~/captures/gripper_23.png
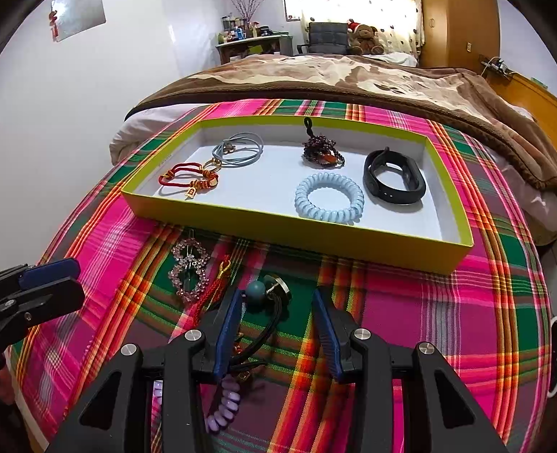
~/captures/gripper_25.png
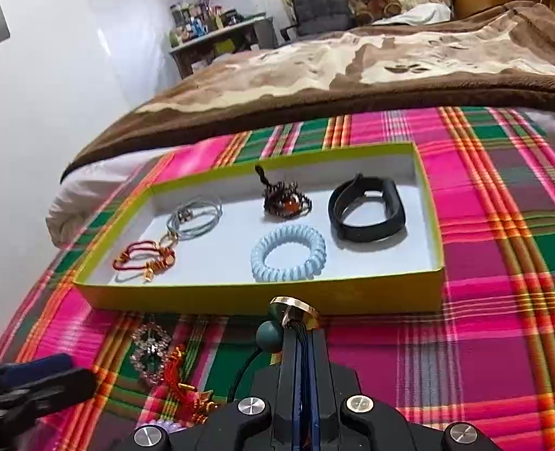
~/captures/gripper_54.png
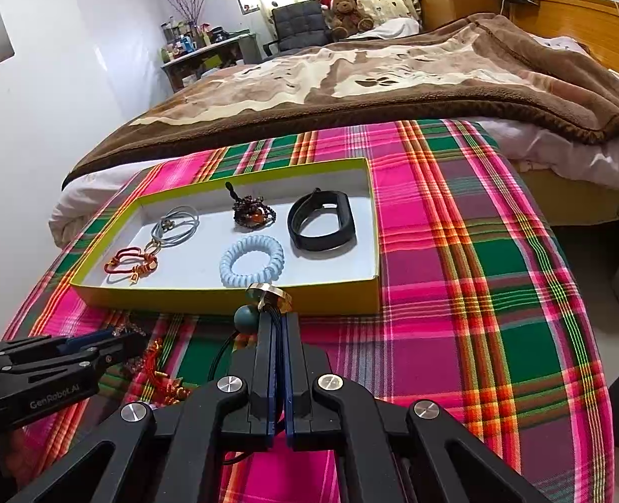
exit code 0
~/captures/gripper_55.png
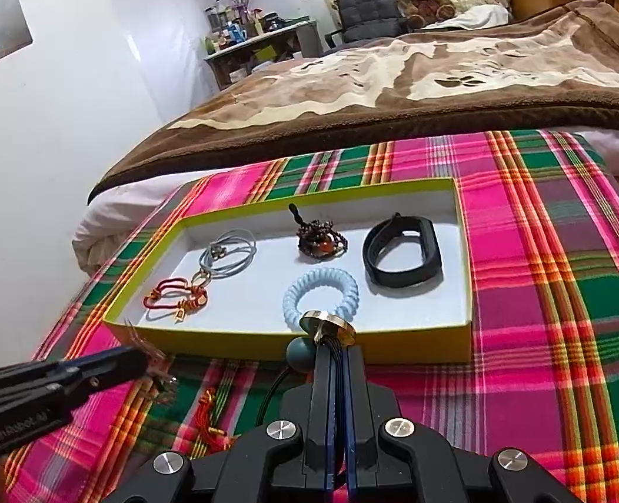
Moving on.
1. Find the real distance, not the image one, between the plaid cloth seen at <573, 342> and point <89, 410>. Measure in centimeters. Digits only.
34.2
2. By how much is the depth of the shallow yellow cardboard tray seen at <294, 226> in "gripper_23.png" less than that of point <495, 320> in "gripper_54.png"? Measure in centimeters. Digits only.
3.9
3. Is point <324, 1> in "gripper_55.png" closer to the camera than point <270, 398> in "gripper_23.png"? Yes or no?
No
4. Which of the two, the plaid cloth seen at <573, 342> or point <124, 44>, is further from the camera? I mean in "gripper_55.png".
point <124, 44>
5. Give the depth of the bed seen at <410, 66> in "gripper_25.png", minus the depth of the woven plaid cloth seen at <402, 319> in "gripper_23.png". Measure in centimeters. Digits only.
71.9
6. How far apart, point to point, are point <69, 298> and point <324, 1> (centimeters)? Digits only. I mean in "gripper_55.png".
246.6
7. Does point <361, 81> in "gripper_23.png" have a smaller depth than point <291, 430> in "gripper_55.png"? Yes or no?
No
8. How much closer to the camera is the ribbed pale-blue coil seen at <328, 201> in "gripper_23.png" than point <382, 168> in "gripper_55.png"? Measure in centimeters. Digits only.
20.9
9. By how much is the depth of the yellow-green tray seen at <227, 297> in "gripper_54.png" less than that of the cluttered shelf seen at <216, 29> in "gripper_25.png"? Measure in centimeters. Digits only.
212.8
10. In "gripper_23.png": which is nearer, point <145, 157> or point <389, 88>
point <145, 157>
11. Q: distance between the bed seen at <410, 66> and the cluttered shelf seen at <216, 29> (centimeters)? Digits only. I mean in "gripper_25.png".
206.7
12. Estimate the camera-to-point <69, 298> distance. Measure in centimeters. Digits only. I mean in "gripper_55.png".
130.3
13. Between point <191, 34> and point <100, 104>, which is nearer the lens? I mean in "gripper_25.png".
point <100, 104>
